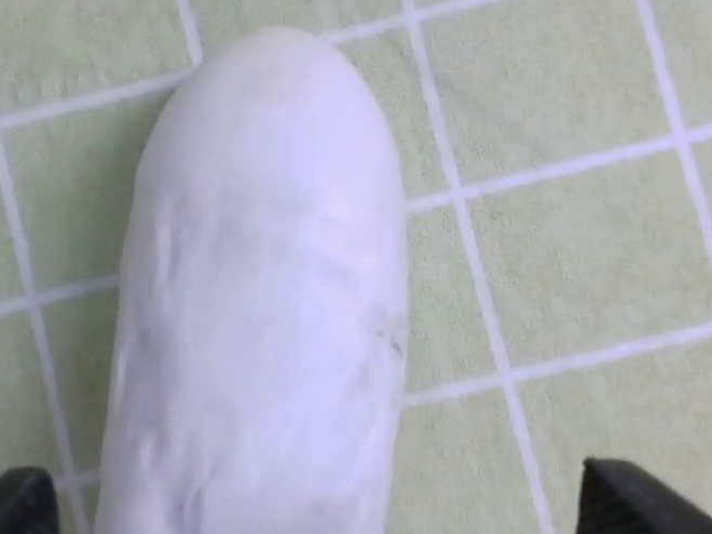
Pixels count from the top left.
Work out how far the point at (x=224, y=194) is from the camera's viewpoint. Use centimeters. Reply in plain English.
Measured from the camera, the point at (x=224, y=194) is 16.5 cm away.
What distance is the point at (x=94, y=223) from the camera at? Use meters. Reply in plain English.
The distance from the camera to the point at (x=94, y=223) is 0.211 m.
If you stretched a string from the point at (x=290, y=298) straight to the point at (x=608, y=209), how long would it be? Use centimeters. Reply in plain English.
The estimated distance from the point at (x=608, y=209) to the point at (x=290, y=298) is 8.5 cm.
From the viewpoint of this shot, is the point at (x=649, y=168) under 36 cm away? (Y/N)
Y
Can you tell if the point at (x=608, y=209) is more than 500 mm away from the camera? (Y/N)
N
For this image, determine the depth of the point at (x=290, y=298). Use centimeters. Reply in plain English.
In this image, the depth of the point at (x=290, y=298) is roughly 16.0 cm.
